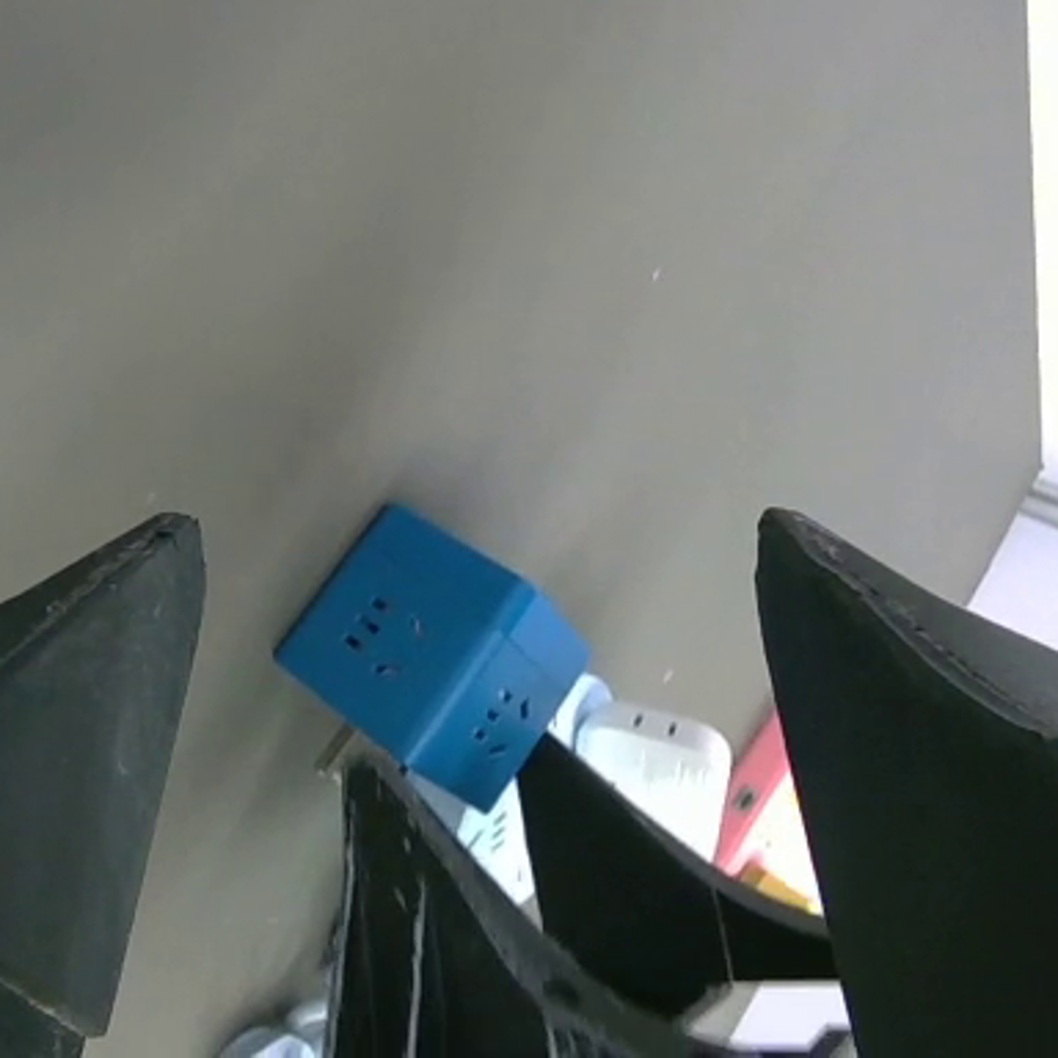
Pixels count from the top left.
gripper aperture needed for the blue plug block in cm? Tell me briefly.
Probably around 7.6 cm.
How far back from the lens is the blue plug block in cm? Tell me briefly.
Close to 29.2 cm.
